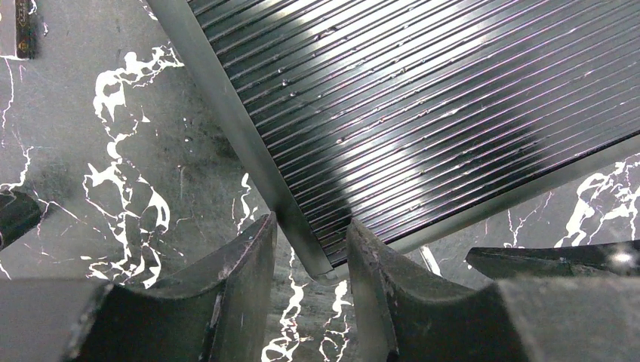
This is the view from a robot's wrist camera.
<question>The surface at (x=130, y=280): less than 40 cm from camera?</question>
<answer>Yes</answer>
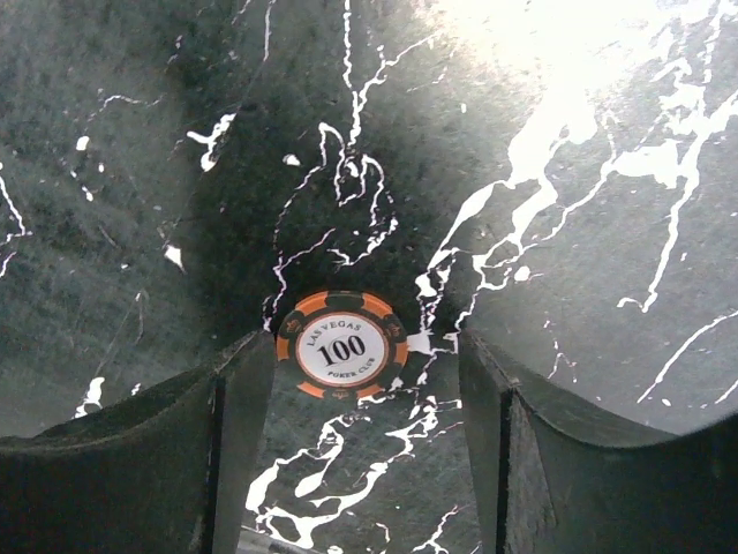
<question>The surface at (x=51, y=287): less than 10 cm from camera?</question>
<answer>No</answer>
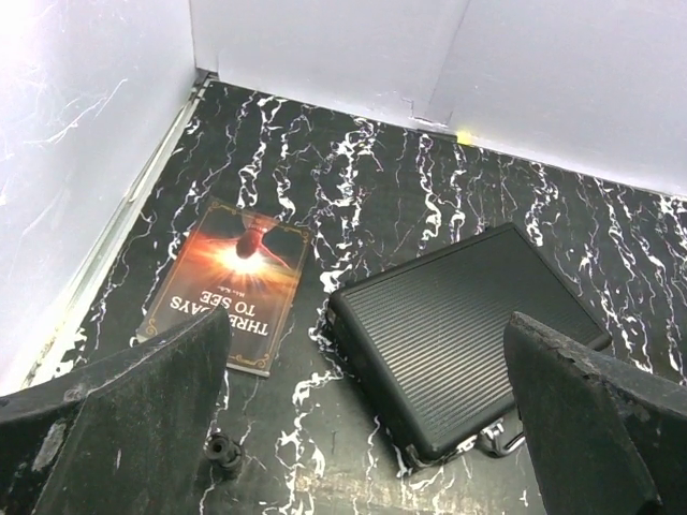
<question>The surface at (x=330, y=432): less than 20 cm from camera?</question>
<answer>No</answer>
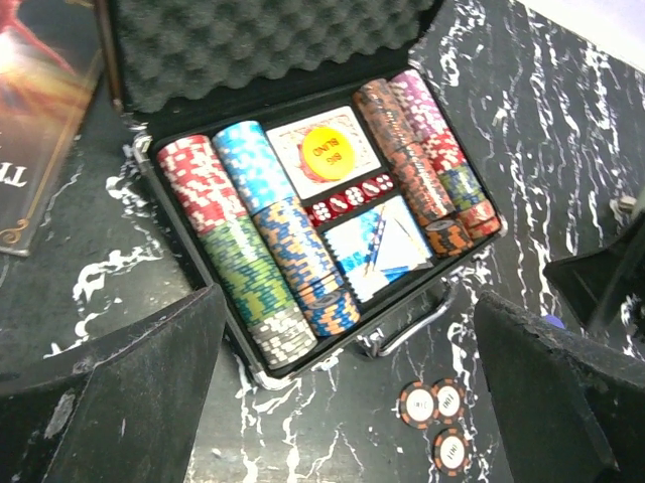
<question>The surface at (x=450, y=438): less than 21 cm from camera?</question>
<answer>No</answer>
